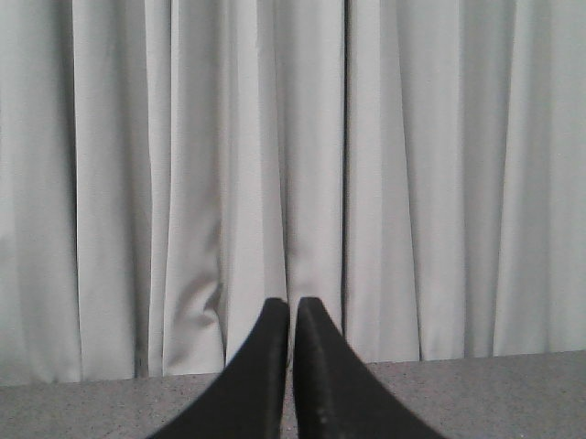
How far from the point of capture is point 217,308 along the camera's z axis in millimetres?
697

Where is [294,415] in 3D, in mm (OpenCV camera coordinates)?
(1, 268, 568)

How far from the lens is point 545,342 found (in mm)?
743

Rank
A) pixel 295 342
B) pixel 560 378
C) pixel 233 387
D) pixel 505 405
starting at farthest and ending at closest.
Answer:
pixel 560 378 > pixel 505 405 > pixel 295 342 > pixel 233 387

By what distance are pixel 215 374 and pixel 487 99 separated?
58.0 cm

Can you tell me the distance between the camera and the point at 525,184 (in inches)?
26.91

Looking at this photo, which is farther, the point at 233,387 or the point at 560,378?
the point at 560,378

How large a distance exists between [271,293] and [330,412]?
59.3 centimetres

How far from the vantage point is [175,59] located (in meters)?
0.599

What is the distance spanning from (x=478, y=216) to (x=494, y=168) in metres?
0.077

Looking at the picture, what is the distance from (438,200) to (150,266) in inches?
17.19

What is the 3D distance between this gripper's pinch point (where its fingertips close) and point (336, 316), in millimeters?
588

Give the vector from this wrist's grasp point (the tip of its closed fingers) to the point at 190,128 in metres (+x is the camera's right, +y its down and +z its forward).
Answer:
(-0.142, -0.133, 0.508)

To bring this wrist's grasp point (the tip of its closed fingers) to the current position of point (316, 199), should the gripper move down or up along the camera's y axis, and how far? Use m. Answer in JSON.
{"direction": "up", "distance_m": 0.035}

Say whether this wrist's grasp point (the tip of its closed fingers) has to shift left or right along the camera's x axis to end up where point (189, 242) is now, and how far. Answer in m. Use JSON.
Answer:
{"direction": "left", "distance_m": 0.148}

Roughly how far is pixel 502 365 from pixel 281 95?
52.2 centimetres

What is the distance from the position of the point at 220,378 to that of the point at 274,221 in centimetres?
57.0

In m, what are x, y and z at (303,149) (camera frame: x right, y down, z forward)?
(0.015, -0.077, 0.671)

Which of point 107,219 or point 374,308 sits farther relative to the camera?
point 374,308

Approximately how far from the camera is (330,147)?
0.643m

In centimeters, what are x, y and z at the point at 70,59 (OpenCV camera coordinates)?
(-29.9, -19.0, 61.3)

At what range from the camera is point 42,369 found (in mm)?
648

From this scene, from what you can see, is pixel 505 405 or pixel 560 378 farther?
pixel 560 378

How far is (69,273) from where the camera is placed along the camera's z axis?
63.0 centimetres

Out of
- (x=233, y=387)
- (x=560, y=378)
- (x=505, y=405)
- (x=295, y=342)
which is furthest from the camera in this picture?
(x=560, y=378)

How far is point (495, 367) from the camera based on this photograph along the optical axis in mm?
684

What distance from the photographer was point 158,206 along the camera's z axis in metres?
0.623
